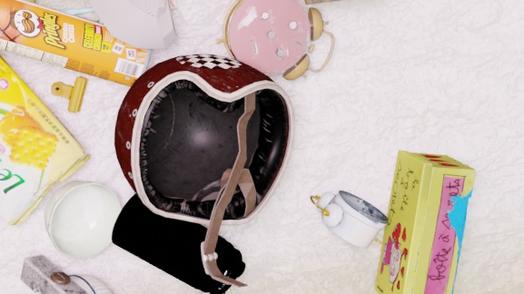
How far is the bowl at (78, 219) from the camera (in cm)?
121.3
